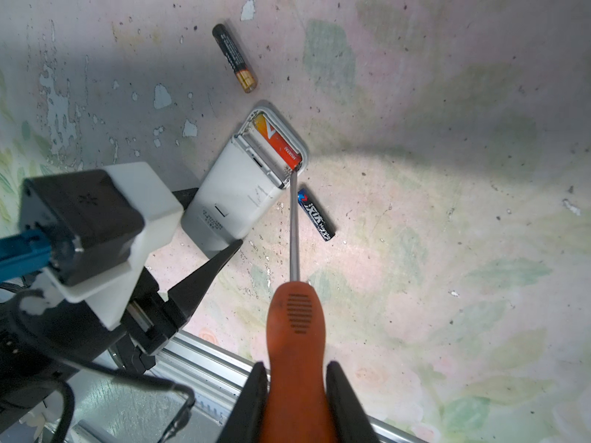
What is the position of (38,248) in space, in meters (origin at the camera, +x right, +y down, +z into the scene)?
(-0.089, 0.009, 0.086)

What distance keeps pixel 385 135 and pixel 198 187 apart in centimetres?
16.6

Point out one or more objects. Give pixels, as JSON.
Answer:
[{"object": "orange-handled screwdriver", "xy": [295, 326]}]

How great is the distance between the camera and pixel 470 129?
150mm

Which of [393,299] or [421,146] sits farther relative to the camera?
[393,299]

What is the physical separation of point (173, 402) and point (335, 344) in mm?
300

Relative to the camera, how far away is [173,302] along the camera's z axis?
16.5cm

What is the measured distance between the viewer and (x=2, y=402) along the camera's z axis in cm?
11.2

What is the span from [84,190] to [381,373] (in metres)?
0.247

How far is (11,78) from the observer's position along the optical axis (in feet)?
0.930

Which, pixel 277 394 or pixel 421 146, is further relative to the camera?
pixel 421 146

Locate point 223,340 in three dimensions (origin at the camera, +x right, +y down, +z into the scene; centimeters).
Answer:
(-8.5, 13.3, 28.9)

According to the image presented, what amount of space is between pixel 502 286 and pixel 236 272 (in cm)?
21.4

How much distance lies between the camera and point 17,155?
32.5 centimetres

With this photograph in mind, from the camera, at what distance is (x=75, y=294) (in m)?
0.098

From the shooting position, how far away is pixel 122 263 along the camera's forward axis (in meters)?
0.115

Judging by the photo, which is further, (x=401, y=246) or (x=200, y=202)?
(x=200, y=202)

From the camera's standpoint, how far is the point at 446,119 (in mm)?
153
